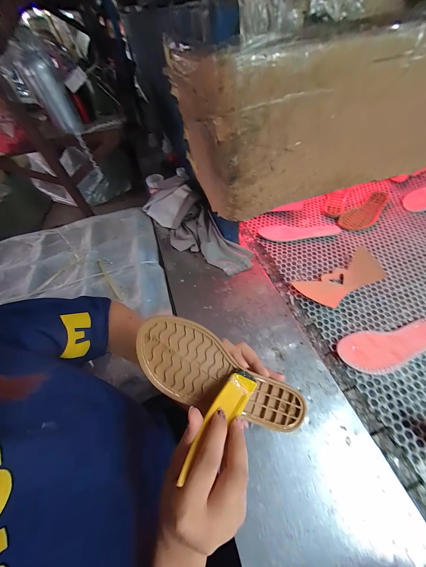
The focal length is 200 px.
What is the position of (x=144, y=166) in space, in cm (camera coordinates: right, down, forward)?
(-34.6, -58.9, 98.0)

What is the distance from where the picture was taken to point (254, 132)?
0.328 m

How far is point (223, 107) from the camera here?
0.970ft

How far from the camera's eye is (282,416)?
262 millimetres

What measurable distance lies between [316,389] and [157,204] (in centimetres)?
64.9

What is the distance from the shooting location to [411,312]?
43.4cm

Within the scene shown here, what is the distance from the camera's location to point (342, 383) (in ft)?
1.209

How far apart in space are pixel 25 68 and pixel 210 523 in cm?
99.1

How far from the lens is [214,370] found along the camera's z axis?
24.8 cm

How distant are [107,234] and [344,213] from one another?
0.769 metres

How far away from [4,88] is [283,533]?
3.564 ft

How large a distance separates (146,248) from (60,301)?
314 mm

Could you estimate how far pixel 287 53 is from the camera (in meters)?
0.266

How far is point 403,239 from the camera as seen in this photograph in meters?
0.555

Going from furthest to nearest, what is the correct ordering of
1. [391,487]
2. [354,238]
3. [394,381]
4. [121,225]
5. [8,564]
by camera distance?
[121,225] > [354,238] > [394,381] > [391,487] > [8,564]

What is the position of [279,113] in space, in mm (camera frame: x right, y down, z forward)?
(107, -276, 317)

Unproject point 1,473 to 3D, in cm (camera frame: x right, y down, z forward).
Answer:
(-16.0, 14.4, 14.8)

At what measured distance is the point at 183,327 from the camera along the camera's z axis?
24.0cm

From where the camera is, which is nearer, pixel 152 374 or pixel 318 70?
pixel 152 374

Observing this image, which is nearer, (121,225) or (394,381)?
(394,381)

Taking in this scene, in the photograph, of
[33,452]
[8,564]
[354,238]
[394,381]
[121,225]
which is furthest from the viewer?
[121,225]

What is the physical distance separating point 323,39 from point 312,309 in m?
0.442
